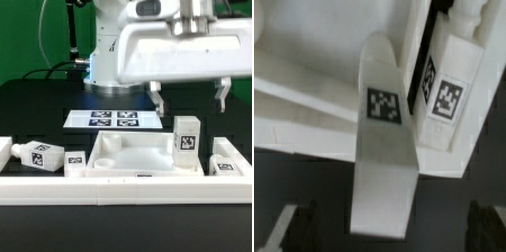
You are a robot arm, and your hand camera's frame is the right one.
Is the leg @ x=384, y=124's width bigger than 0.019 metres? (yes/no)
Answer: yes
